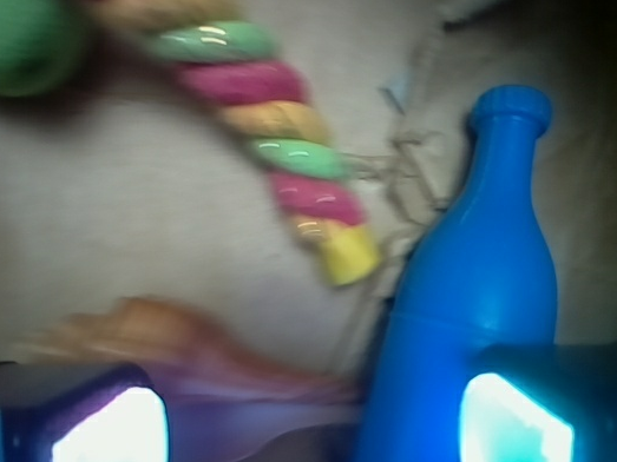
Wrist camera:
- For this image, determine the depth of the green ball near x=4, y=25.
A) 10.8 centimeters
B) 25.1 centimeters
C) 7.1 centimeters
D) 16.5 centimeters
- C) 7.1 centimeters
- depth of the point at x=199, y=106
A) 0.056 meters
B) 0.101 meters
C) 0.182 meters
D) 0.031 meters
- B) 0.101 meters
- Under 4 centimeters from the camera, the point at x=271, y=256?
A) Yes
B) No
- B) No
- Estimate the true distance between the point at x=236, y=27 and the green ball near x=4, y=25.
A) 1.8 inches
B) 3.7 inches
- A) 1.8 inches
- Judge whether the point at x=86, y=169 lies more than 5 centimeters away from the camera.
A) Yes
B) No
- A) Yes
